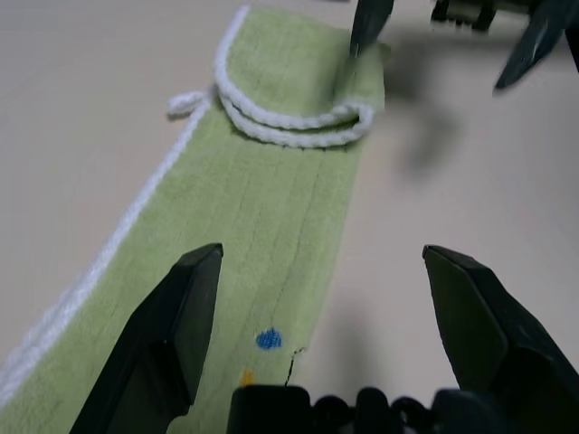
Query: What's the camera depth reading for the small blue motif at [268, 339]?
Result: 17.5 centimeters
Query: If I'm looking through this camera, how far away is the towel at [280, 208]?
Result: 21.6 centimeters
Query: How long would a straight line from the surface at [203, 160] to the small blue motif at [268, 339] be?
Result: 12.2 centimeters
Query: Could you work out the distance between the surface at [46, 260] and the surface at [523, 107]?
Result: 37.0 centimeters
Query: Give the depth of the surface at [543, 162] relative to the camera.
Result: 26.1 centimeters
Query: how far apart the towel at [280, 208] and the surface at [40, 278]
Result: 13.9 centimeters
